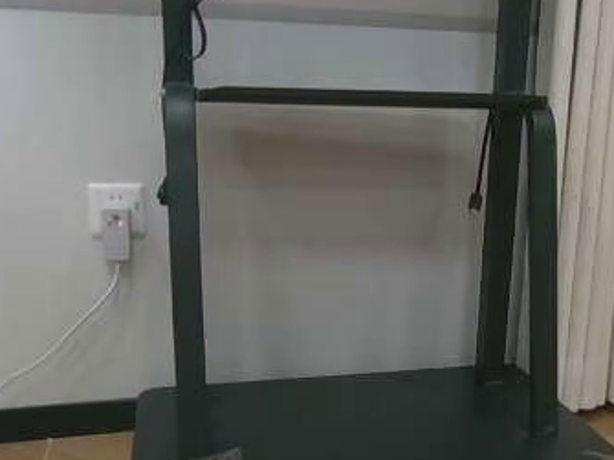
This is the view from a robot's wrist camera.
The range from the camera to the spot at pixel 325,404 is 116.5 centimetres.
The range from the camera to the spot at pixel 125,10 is 115.0 centimetres.
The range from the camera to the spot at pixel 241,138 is 121.9 centimetres.
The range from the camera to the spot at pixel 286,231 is 126.3 centimetres.
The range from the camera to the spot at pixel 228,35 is 118.9 centimetres.
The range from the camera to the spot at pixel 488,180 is 119.4 centimetres.
